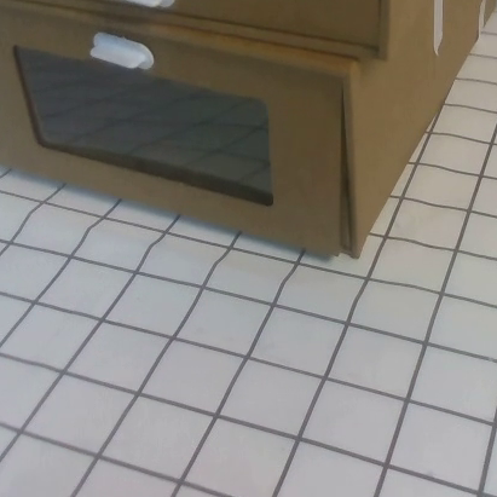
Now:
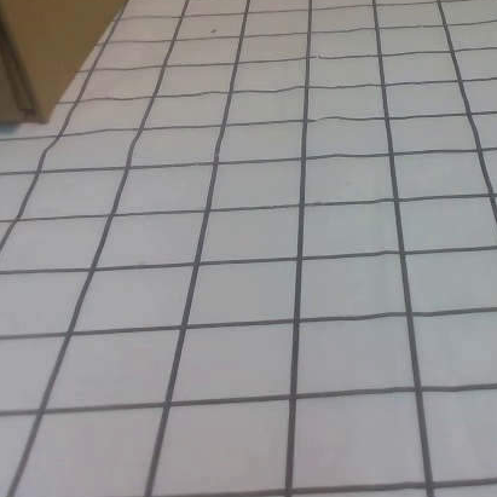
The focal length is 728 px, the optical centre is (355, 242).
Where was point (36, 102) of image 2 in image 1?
[355, 240]
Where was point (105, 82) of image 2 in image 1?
[413, 218]
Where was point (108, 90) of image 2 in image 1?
[414, 229]
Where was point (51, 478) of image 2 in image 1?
out of view
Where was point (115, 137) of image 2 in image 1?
[418, 297]
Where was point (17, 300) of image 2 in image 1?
[320, 482]
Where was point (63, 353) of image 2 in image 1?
out of view
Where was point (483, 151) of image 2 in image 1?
out of view
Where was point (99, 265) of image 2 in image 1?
[392, 464]
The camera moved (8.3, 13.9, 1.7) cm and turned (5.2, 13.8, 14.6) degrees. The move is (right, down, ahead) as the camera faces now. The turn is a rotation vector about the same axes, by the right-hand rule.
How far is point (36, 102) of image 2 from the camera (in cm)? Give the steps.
Match in image 1: (355, 240)
Lens distortion: small
Without the rotation = (355, 240) rotated by (-5.2, -13.8, -14.6) degrees = (186, 330)
Parallax in y = 330 - 102 = 228 px
Pixels from centre = 330 - 242 = 88 px
Depth = (focal length * move down - pixels from centre * move ahead) / parallax = (728 * 13.9 - 88 * 1.7) / 228 = (10119.2 - 149.6) / 228 = 9969.6 / 228 = 43.7 cm
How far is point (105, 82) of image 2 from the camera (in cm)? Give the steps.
Match in image 1: (413, 218)
Lens distortion: small
Without the rotation = (413, 218) rotated by (-5.2, -13.8, -14.6) degrees = (239, 292)
Parallax in y = 292 - 82 = 210 px
Pixels from centre = 292 - 242 = 50 px
Depth = (focal length * move down - pixels from centre * move ahead) / parallax = (728 * 13.9 - 50 * 1.7) / 210 = (10119.2 - 85) / 210 = 10034.2 / 210 = 47.8 cm
